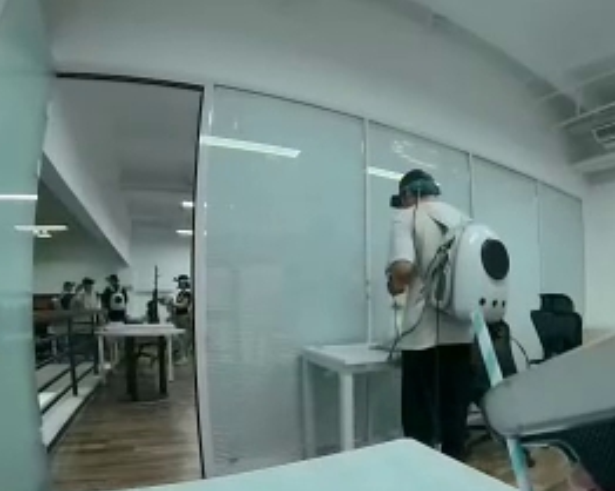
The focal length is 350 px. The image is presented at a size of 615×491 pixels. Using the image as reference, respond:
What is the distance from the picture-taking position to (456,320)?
4.581 feet

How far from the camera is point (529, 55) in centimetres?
282.5

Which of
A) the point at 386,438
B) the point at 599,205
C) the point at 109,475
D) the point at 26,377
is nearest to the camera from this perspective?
the point at 26,377

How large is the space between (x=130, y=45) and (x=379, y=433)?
9.166 ft

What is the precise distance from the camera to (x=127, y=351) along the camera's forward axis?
3262 mm

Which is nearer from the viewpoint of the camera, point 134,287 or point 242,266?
point 242,266

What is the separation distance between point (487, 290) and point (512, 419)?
136.3 centimetres

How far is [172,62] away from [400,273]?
1.743m

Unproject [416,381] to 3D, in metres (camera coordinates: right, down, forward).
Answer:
(0.490, 0.607, 1.461)

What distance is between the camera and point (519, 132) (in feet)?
10.631

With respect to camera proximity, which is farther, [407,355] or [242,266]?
[242,266]

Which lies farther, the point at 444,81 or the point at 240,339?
the point at 444,81

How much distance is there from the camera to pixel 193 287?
1.834 metres

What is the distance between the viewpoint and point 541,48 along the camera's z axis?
2716 mm

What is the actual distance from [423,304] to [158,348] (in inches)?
118.92

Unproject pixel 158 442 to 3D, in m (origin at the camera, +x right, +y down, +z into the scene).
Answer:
(-1.078, 1.316, 2.149)

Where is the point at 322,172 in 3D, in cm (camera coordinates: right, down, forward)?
(9.1, -45.5, 224.6)

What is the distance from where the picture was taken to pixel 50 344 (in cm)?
305.7

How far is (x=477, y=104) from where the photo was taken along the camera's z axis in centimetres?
299.9

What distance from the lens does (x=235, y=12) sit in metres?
2.182

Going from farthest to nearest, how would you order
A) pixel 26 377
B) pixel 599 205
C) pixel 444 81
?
pixel 599 205 > pixel 444 81 > pixel 26 377

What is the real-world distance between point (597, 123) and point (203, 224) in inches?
170.77

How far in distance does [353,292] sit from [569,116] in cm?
366.6
